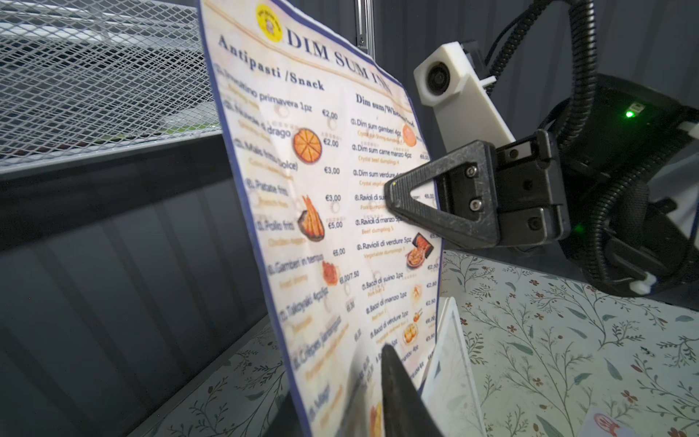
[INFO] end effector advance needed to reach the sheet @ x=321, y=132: 5.6 cm.
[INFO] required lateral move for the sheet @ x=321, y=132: Left.
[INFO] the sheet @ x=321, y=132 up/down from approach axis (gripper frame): Up by 7.0 cm.
